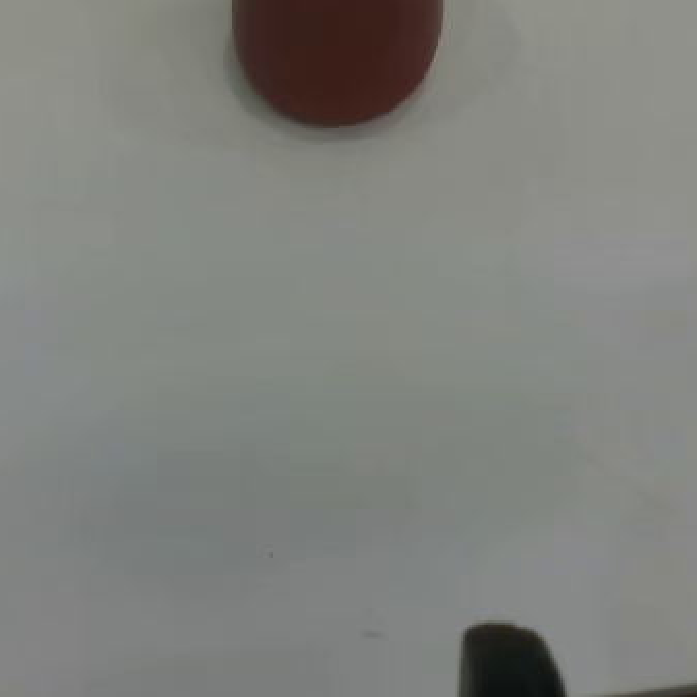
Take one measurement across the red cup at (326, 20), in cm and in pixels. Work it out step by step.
True span ≈ 8.9 cm
Edge pixels: (232, 20), (441, 20)
Apparent span = 441 - 232 = 209 px
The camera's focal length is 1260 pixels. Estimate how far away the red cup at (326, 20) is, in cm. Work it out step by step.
Distance from the camera = focal length · true span / apparent span = 1260 · 8.9 / 209 = 53.7 cm
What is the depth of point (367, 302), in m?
0.519
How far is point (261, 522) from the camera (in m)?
0.482
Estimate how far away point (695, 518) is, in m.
0.481
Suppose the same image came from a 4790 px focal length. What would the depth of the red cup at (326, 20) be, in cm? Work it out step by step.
Distance from the camera = focal length · true span / apparent span = 4790 · 8.9 / 209 = 204.0 cm
